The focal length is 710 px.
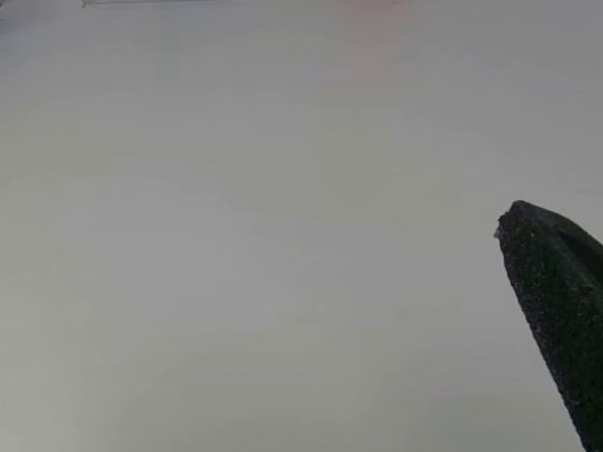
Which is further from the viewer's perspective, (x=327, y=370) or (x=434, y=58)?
(x=434, y=58)

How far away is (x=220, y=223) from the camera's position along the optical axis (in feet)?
1.048

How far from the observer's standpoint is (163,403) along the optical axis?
24.4 cm

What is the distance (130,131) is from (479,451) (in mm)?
233

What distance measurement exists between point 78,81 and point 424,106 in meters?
0.199

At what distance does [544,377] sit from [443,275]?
0.187 feet

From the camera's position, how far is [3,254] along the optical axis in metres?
0.294

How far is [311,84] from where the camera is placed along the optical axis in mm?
420

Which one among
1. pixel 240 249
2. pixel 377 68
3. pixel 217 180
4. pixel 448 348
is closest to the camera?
pixel 448 348

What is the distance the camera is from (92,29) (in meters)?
0.466

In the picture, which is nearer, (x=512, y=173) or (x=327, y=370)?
(x=327, y=370)

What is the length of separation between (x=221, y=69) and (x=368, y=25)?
11.0 cm

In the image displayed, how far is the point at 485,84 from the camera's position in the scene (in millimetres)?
427

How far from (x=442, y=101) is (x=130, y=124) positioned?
0.562 ft

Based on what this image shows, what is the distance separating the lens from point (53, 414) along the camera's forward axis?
23.6 cm

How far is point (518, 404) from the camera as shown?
0.259 meters

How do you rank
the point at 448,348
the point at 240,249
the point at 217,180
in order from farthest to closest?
the point at 217,180, the point at 240,249, the point at 448,348

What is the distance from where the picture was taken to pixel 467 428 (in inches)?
9.78

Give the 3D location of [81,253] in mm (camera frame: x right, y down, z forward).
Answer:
(-96, 12, 299)

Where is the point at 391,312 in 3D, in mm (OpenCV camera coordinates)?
(33, 34, 287)

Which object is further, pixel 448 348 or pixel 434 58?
pixel 434 58

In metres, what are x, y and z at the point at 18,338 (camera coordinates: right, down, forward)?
(-0.110, 0.044, 0.261)

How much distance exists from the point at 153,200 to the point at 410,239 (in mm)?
117
